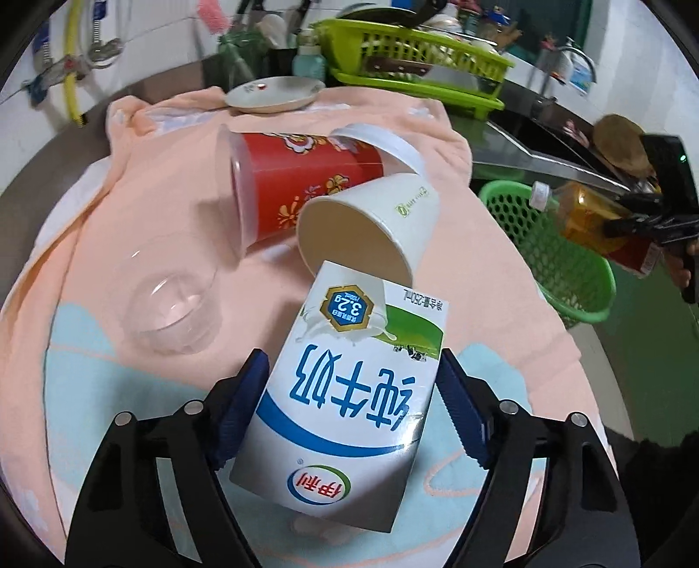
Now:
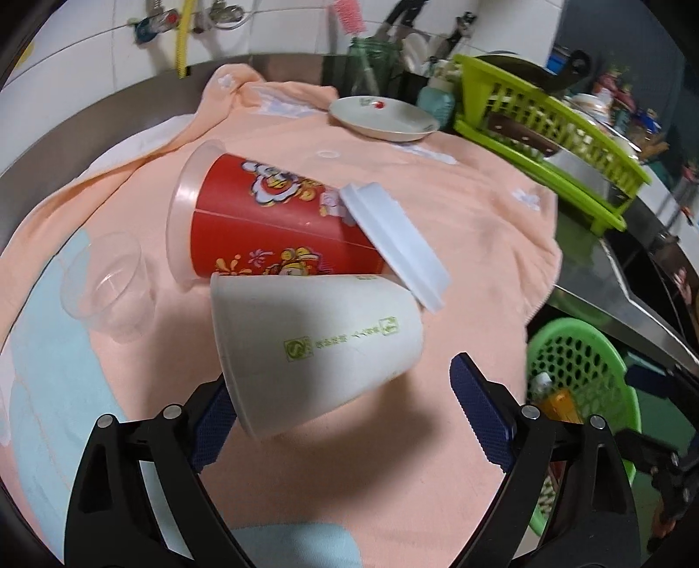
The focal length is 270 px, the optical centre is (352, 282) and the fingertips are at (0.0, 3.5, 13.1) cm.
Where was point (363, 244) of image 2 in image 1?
[368, 161]
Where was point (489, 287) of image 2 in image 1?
[434, 174]
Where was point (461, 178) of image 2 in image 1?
[369, 115]
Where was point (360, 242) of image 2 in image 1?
[366, 161]
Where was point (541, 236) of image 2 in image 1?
[447, 132]
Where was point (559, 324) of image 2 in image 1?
[488, 188]
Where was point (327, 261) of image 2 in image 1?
[354, 181]
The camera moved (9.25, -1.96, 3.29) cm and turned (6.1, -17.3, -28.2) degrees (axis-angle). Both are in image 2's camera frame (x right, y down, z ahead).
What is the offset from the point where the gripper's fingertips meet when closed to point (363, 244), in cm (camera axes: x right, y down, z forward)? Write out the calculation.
Match in image 1: (368, 161)
Lens distortion: small
Without the rotation = (368, 161) rotated by (-6.1, 17.3, 28.2) degrees = (502, 227)
Parallax in x = 502 - 363 = 139 px
Pixels from centre = 502 - 352 = 150 px
Depth = (focal length * move right - pixels from centre * move ahead) / parallax = (270 * 9.25 - 150 * 3.29) / 139 = (2497.5 - 493.5) / 139 = 2004 / 139 = 14.4 cm
Right of the camera = (x - centre x) * depth / focal length = (363 - 352) * 14.4 / 270 = 0.6 cm
Down from the camera = (y - centre y) * depth / focal length = (244 - 282) * 14.4 / 270 = -2.0 cm
Offset = (right, down, depth) - fingertips = (0.6, -2.0, 14.4) - (0.0, 3.5, 13.1) = (0.6, -5.5, 1.3) cm
If I closed now, would that point be between the fingertips? no
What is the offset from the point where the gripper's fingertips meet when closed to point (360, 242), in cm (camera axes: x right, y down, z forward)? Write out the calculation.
Match in image 1: (366, 161)
Lens distortion: small
Without the rotation = (366, 161) rotated by (-6.1, 17.3, 28.2) degrees = (500, 226)
Parallax in x = 500 - 360 = 140 px
Pixels from centre = 500 - 352 = 148 px
Depth = (focal length * move right - pixels from centre * move ahead) / parallax = (270 * 9.25 - 148 * 3.29) / 140 = (2497.5 - 486.92) / 140 = 2010.58 / 140 = 14.4 cm
Right of the camera = (x - centre x) * depth / focal length = (360 - 352) * 14.4 / 270 = 0.4 cm
Down from the camera = (y - centre y) * depth / focal length = (242 - 282) * 14.4 / 270 = -2.1 cm
Offset = (right, down, depth) - fingertips = (0.4, -2.1, 14.4) - (0.0, 3.5, 13.1) = (0.4, -5.6, 1.3) cm
If I closed now, would that point be between the fingertips? no
